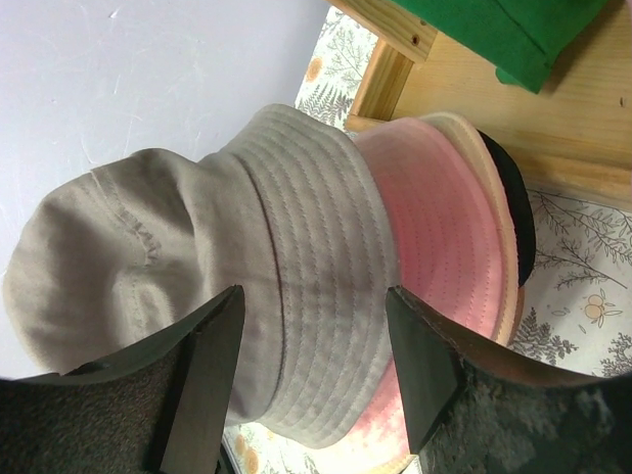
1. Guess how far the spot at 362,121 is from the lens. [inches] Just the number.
16.9
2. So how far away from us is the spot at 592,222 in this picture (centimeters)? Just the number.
28.0
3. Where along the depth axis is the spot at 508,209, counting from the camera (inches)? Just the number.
8.9
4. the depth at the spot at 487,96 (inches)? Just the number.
14.4
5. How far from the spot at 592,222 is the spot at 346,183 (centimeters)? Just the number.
20.3
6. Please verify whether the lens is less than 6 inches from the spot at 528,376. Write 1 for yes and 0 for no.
1
